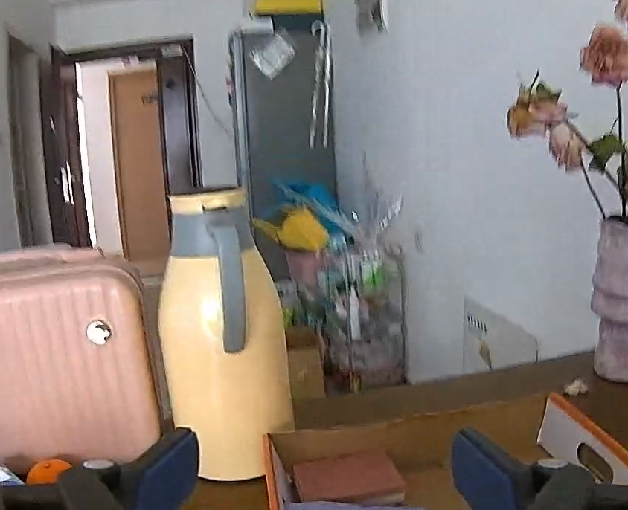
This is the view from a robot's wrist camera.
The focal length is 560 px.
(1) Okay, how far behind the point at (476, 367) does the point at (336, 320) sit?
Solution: The gap is 0.78 m.
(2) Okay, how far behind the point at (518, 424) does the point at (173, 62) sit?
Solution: The gap is 4.00 m.
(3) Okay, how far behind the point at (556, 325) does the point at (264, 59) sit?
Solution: The gap is 1.77 m.
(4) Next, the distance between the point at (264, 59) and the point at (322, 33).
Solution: Around 0.38 m.
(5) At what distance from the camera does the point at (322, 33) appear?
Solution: That's 3.10 m.
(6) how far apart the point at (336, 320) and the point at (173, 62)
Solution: That's roughly 3.19 m.
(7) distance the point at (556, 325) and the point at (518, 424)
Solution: roughly 0.81 m
